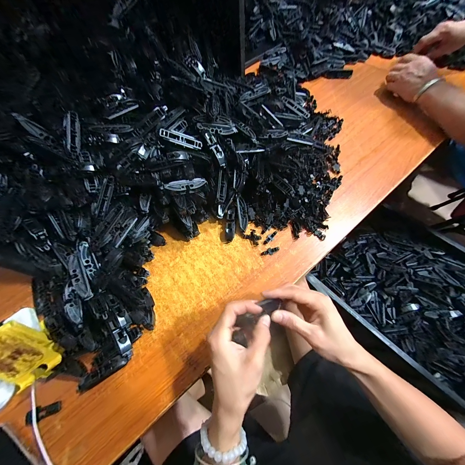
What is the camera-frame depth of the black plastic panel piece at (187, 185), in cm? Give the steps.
Edges: (162, 188), (207, 182)
Real size across the line of sight ≈ 7.8 cm
Apparent size = √((207 − 162)² + (188 − 182)²) = 45 px
Focal length ≈ 200 px
Distance from the camera = focal length × real size / apparent size = 200 × 7.8 / 45 = 34.7 cm
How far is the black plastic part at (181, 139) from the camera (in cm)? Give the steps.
Edges: (159, 132), (202, 146)
Real size across the line of sight ≈ 8.3 cm
Apparent size = √((202 − 159)² + (146 − 132)²) = 45 px
Distance from the camera = focal length × real size / apparent size = 200 × 8.3 / 45 = 36.9 cm
